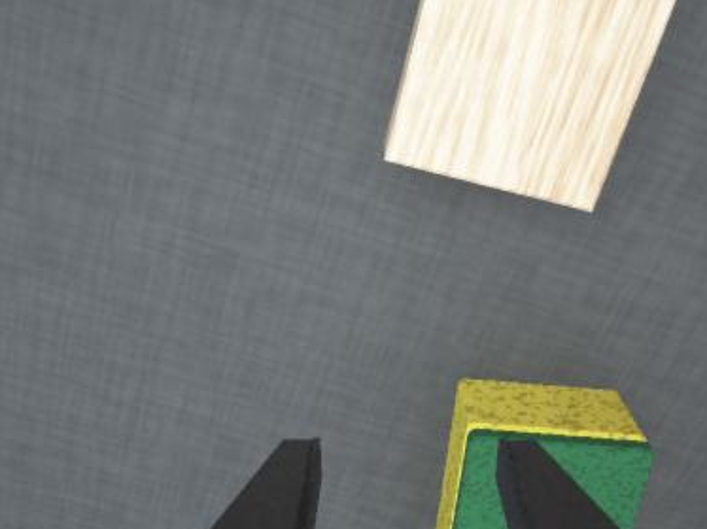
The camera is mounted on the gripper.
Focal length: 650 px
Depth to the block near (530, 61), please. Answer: It's about 157 millimetres away.
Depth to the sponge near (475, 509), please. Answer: It's about 198 millimetres away.
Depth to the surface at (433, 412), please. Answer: It's about 228 millimetres away.
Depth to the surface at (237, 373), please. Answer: It's about 226 millimetres away.
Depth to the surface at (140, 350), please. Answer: It's about 225 millimetres away.
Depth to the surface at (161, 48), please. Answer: It's about 189 millimetres away.
